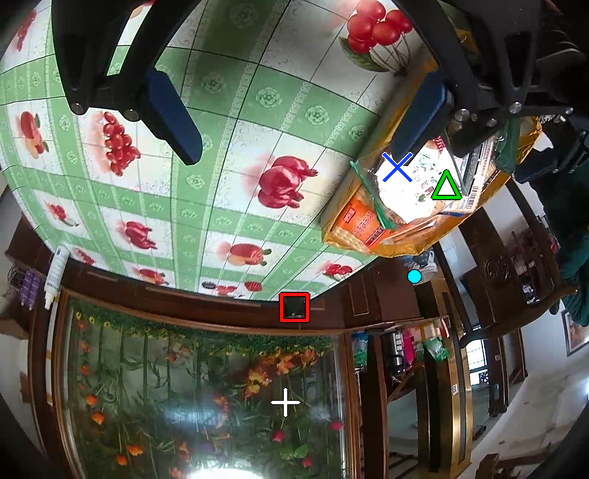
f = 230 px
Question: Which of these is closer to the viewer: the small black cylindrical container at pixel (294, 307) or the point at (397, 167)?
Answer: point at (397, 167)

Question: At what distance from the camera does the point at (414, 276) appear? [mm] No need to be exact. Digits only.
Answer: 1618

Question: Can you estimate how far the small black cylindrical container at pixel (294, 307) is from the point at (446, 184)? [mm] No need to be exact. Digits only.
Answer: 492

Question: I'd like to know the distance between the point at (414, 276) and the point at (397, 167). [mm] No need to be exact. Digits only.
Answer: 1742

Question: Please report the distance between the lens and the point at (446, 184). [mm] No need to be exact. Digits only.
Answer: 164

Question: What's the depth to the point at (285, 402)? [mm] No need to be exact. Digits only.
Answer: 1002

